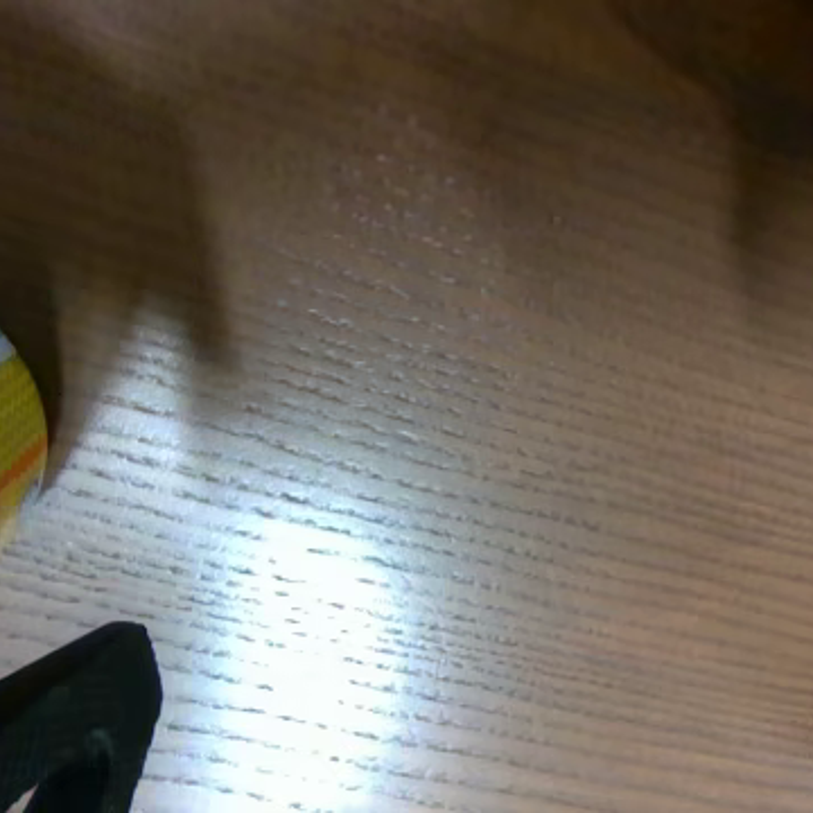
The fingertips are 52 mm off the table.
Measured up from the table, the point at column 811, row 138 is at 0 mm.
